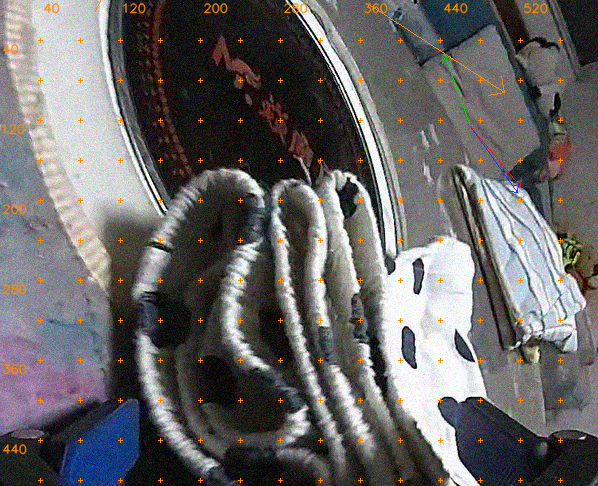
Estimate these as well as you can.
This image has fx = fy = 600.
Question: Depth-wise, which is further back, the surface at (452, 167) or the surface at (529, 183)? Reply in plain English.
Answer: Seen from the camera, of the surface at (452, 167) and the surface at (529, 183) the further one is the surface at (529, 183).

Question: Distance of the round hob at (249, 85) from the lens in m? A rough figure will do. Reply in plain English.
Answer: The camera is separated from the round hob at (249, 85) by 0.3m.

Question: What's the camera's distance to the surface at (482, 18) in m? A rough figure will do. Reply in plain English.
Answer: Seen from the camera, the surface at (482, 18) lies at a depth of 2.1m.

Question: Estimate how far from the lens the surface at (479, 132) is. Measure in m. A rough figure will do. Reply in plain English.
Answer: The z-distance from the camera to the surface at (479, 132) is 2.2m.

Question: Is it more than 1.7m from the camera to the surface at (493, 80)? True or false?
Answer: true

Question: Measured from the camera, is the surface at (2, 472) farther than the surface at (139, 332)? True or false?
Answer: false

